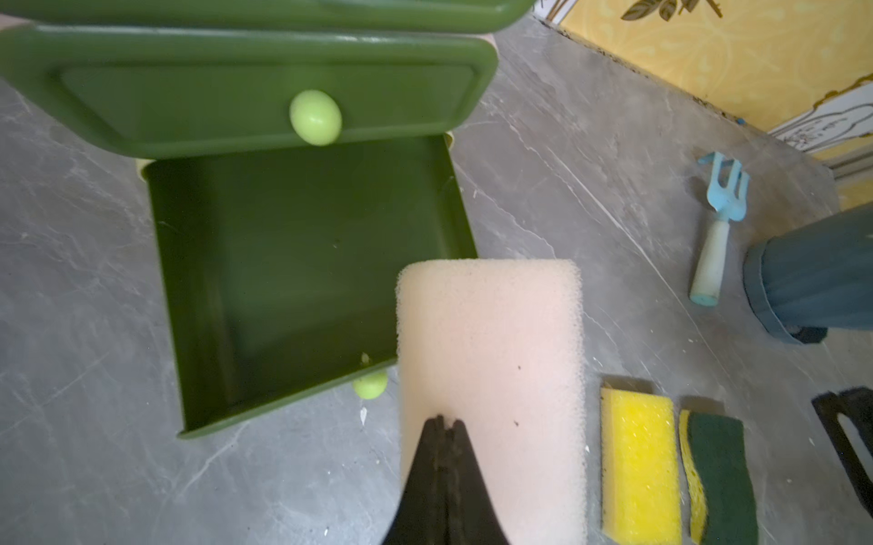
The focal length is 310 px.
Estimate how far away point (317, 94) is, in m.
0.14
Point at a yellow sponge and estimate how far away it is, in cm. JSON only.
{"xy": [638, 426], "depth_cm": 28.3}
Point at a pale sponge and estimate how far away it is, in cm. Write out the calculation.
Pixel: (489, 316)
Edges: (401, 404), (582, 401)
Span in pixels = sqrt((582 - 401)^2 + (404 - 401)^2) = 181 px
Physical span ≈ 6.4 cm
Depth = focal length * physical span / span in pixels = 310 * 6.4 / 181 = 11.0 cm
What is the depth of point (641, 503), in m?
0.27
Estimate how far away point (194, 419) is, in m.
0.17
